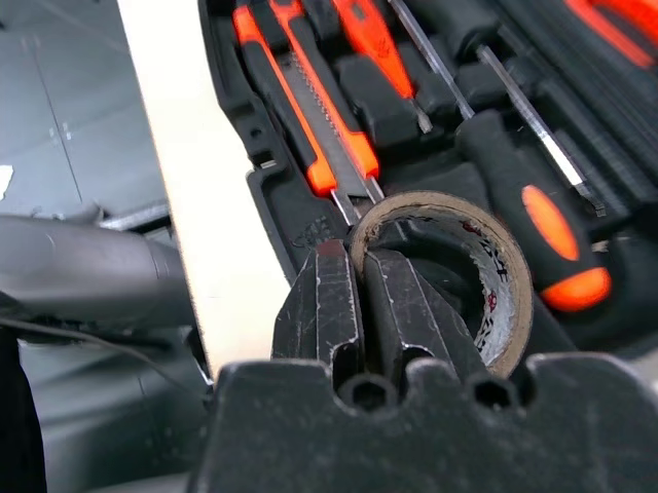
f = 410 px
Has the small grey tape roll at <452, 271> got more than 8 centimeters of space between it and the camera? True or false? true
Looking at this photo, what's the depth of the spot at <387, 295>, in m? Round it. 0.07
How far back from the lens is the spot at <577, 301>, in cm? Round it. 14
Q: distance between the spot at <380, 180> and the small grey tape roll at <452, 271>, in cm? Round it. 5
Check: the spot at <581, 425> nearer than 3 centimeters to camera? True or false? false
